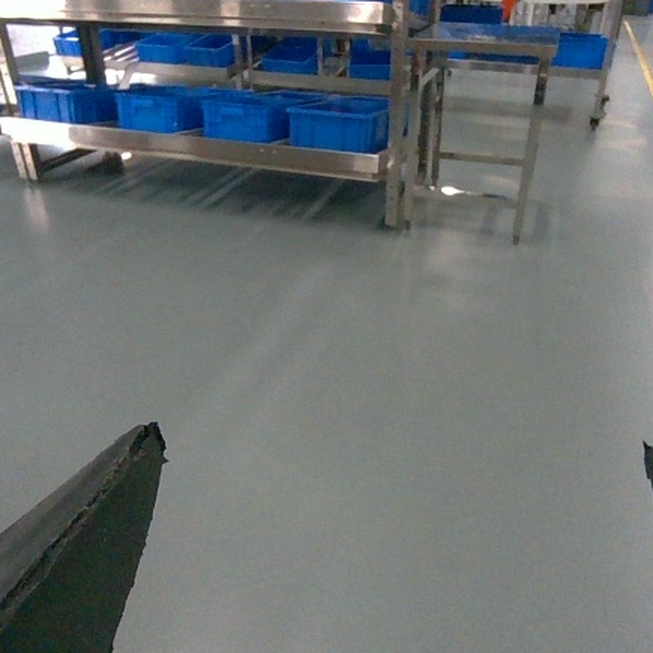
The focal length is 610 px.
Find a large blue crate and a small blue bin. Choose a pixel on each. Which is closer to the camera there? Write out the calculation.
Large blue crate: at (57, 101), depth ≈ 269.6 cm
Small blue bin: at (341, 123), depth ≈ 234.3 cm
Compare the depths: 234.3 < 269.6
Closer: small blue bin
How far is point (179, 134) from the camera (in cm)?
259.3
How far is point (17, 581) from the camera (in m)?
0.066
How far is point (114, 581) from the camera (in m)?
0.085
